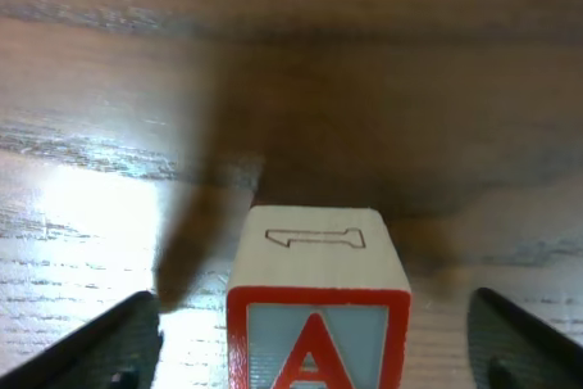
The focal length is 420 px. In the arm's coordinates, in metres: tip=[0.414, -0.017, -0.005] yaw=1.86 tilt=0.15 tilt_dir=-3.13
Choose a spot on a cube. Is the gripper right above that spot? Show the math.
Cube: at (319, 325)
Going straight down, the gripper lands at: (304, 304)
Offset right in the image ≈ 0.001 m
Offset up in the image ≈ 0.018 m (measured parallel to the ground, though from here the point appears below the landing spot)
Image right, in the arm's axes = (cos(yaw), sin(yaw)) = (cos(1.86), sin(1.86)) = (-0.285, 0.958)
Image up, in the arm's axes = (-sin(yaw), cos(yaw)) = (-0.958, -0.285)
Move = offset right × image right + offset up × image up = 0.001 × (-0.285, 0.958) + 0.018 × (-0.958, -0.285) = (-0.018, -0.004) m
Target = tip + move = (0.414, -0.017) + (-0.018, -0.004) = (0.396, -0.021) m
Distance to move = √((-0.018)² + (-0.004)²) = 0.018 m
Lined up (within 0.02 m)? 0.018 < 0.02, so yes
